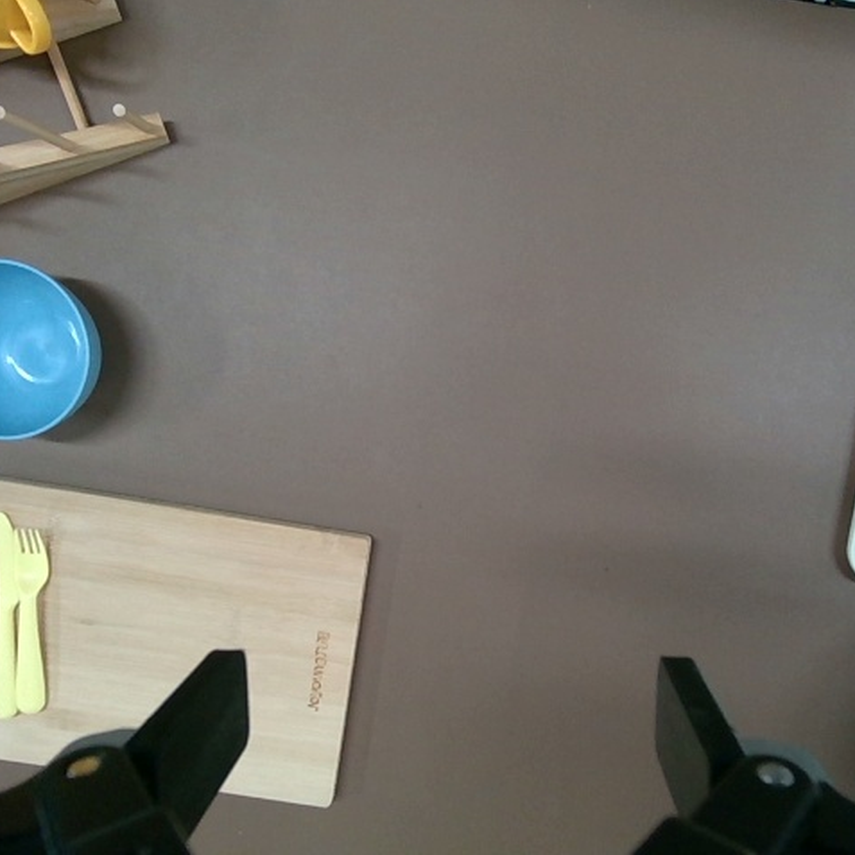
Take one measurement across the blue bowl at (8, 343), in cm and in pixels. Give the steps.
Real size ≈ 13.5 cm
Opposite edges: (8, 260), (8, 438)
Size in the image = 438 − 260 = 178 px
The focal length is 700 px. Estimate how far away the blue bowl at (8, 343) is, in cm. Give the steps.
Depth = focal length × real size / size in the image = 700 × 13.5 / 178 = 53.1 cm
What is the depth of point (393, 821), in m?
0.608
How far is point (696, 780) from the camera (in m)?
0.120
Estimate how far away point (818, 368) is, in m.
0.585
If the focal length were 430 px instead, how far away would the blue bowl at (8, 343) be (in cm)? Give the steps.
Depth = focal length × real size / size in the image = 430 × 13.5 / 178 = 32.6 cm
